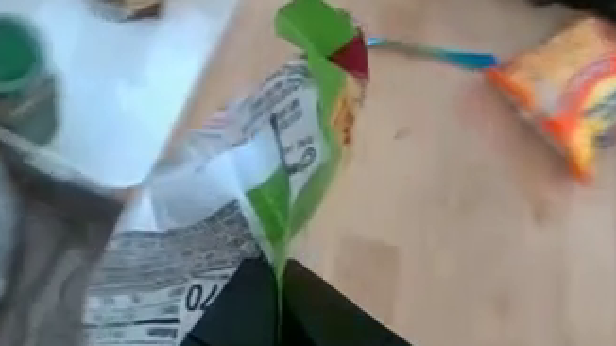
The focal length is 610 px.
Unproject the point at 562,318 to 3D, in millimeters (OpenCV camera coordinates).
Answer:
(187, 109, 495)

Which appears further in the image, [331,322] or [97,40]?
[97,40]

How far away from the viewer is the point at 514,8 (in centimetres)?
59.4

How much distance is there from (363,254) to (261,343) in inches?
15.10

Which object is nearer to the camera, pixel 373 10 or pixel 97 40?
pixel 97 40

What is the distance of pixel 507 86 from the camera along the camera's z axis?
0.529 meters

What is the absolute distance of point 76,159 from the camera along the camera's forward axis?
393 mm

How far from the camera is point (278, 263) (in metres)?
0.097

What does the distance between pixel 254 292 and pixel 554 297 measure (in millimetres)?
459

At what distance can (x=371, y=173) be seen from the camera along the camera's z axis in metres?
0.478

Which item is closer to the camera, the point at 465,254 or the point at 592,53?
the point at 465,254

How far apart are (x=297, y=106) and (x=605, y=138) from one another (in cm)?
50.0

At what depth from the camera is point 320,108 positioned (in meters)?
0.102

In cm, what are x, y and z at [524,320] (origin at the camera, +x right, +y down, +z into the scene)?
(15.6, 10.9, 48.2)

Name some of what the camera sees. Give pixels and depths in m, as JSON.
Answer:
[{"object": "white tray", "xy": [146, 53], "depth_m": 0.439}]

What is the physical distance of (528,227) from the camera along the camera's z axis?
51.3cm

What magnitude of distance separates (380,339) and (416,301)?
0.391m

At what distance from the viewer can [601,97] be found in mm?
537
